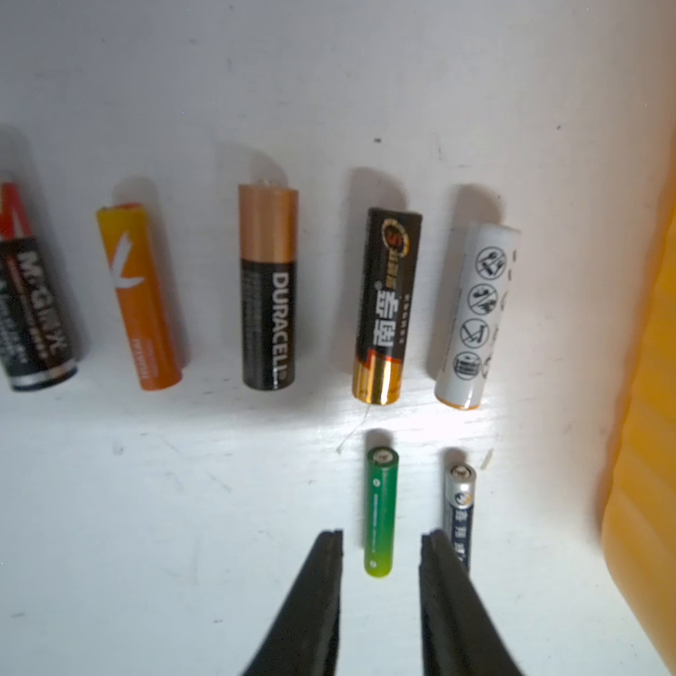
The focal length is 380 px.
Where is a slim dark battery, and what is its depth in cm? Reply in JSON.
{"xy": [267, 203], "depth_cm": 8.6}
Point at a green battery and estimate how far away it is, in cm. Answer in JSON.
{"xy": [380, 456], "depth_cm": 11.9}
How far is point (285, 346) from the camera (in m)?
0.097
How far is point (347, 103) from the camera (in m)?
0.092
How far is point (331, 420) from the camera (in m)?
0.119
